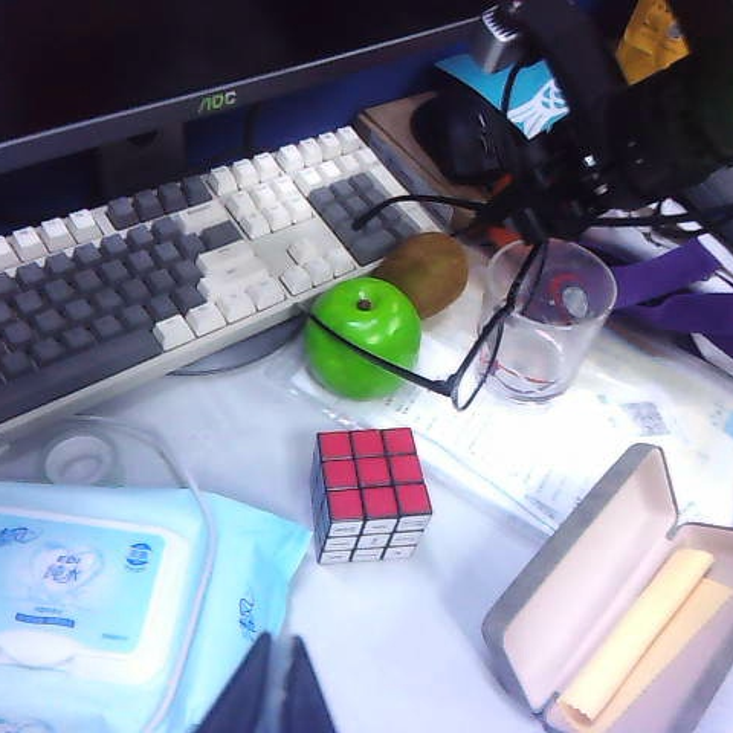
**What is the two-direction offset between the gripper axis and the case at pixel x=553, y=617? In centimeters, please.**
The gripper should go 12.6 centimeters to the right and 24.1 centimeters down.

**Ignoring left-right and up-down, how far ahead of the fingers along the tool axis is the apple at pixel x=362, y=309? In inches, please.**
The apple at pixel x=362, y=309 is 13.6 inches ahead.

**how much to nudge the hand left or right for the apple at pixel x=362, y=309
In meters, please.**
That's 0.016 meters to the right.

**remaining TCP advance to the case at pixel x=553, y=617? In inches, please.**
Roughly 8.6 inches.

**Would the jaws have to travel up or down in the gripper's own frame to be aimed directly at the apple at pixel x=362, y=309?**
The gripper should go down.

